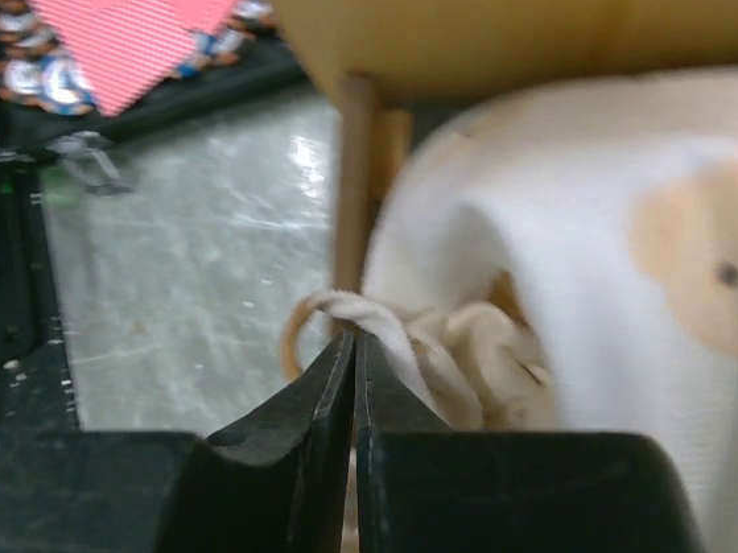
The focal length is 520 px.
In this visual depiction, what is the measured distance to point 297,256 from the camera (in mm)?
274

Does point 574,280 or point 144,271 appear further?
point 144,271

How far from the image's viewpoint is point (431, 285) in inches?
5.40

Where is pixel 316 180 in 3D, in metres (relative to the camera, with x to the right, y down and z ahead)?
(-0.028, -0.051, 0.275)

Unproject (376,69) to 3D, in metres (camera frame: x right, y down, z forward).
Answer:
(0.003, -0.066, 0.166)

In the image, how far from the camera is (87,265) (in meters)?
0.304

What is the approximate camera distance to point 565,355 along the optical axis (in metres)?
0.093

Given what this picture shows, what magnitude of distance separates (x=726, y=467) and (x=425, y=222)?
7.8cm

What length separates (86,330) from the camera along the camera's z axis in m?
0.300

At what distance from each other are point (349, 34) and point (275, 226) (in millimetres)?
143

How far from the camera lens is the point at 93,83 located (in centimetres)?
28.2

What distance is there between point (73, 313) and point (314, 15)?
245 mm

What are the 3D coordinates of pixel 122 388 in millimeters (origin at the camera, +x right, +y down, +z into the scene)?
(-139, 63, 292)

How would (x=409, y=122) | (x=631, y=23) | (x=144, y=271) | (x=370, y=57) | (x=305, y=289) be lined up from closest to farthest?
(x=631, y=23)
(x=370, y=57)
(x=409, y=122)
(x=305, y=289)
(x=144, y=271)

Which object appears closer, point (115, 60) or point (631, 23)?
point (631, 23)

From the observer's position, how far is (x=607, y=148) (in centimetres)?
10.1

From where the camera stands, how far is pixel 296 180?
0.910ft

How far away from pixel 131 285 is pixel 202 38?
140 millimetres

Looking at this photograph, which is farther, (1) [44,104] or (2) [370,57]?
(1) [44,104]

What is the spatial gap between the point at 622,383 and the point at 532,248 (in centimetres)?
2.8

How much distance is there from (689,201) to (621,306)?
0.071ft

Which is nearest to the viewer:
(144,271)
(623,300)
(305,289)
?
(623,300)

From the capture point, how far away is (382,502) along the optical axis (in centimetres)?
3.1
